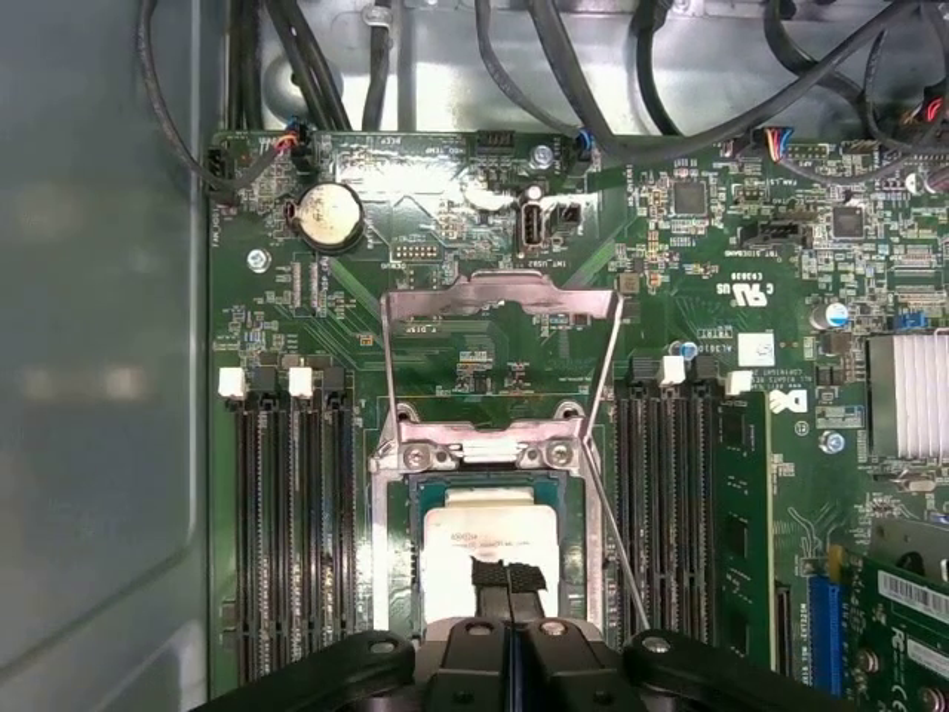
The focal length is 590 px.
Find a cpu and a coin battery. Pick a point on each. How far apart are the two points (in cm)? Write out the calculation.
Cpu: at (484, 527), depth ≈ 18.8 cm
Coin battery: at (329, 215), depth ≈ 19.0 cm
Offset in the image plane ≈ 11.2 cm
Depth offset = 19.0 - 18.8 = 0.2 cm
Straight-line distance = √(offset in the image plane² + depth offset²) = √(11.2² + 0.2²) = 11.2 cm
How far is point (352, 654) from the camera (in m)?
0.098
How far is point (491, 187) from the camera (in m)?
0.201
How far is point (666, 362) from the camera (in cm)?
18.3
